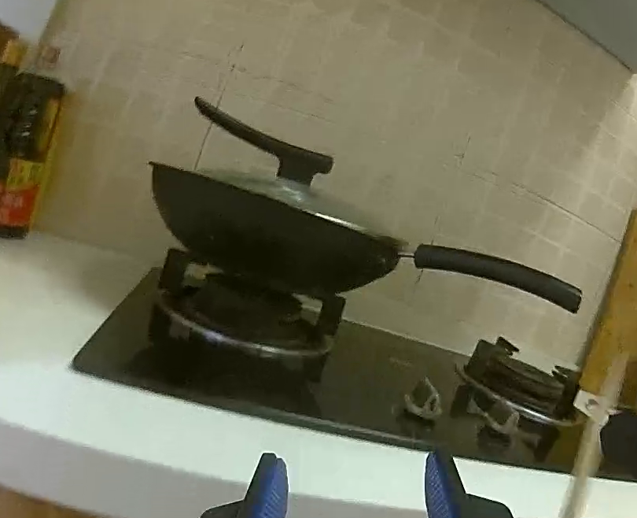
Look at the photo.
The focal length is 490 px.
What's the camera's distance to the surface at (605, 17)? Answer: 0.804 m
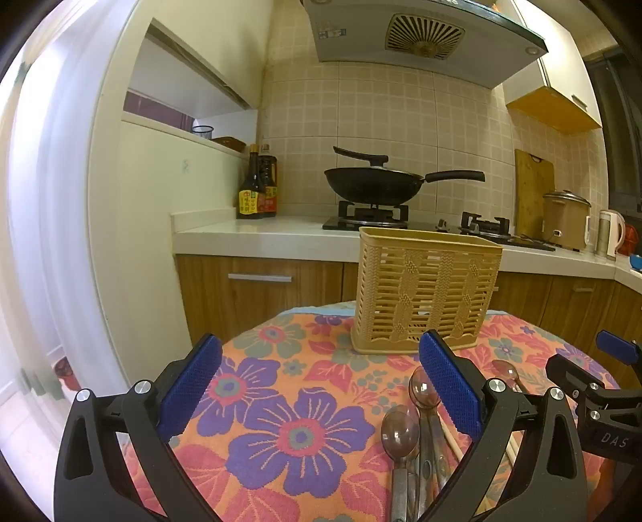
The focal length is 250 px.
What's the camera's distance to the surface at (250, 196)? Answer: 0.804 m
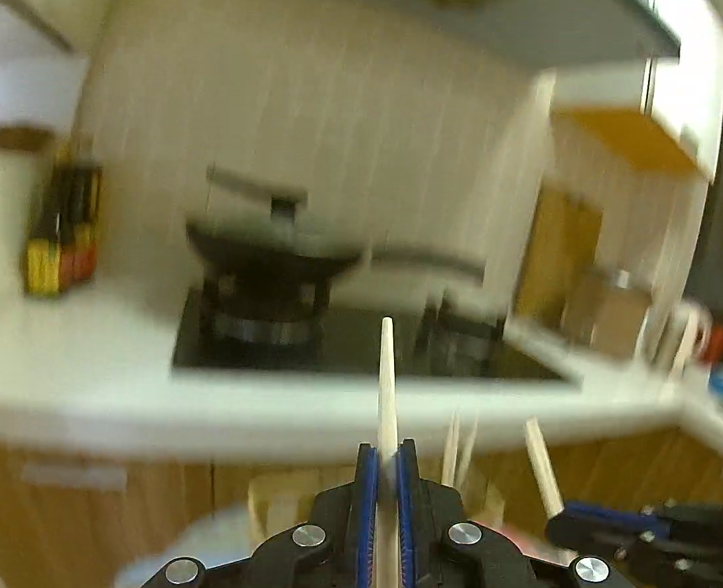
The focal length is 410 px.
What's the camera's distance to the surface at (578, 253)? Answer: 1.246 m
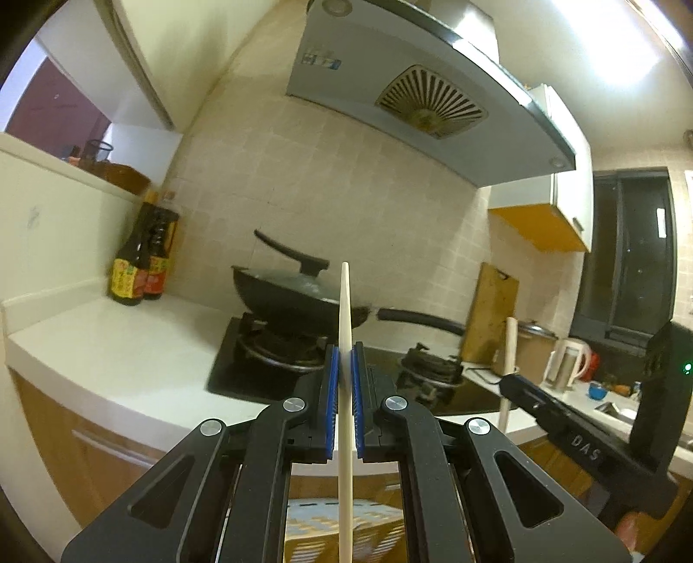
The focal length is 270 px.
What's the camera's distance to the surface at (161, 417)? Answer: 0.218 m
